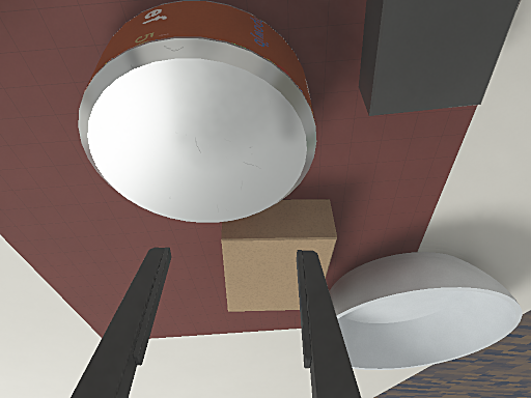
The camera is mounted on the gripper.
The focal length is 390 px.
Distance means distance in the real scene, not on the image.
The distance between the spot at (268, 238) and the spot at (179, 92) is 96 mm.
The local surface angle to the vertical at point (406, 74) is 90°.
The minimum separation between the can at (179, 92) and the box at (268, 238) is 20 mm.
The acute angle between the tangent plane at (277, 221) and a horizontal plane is 90°.
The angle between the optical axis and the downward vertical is 49°.
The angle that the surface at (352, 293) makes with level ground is 70°.
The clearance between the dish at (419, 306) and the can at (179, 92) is 103 mm.
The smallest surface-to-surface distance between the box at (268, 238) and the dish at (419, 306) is 6 mm.
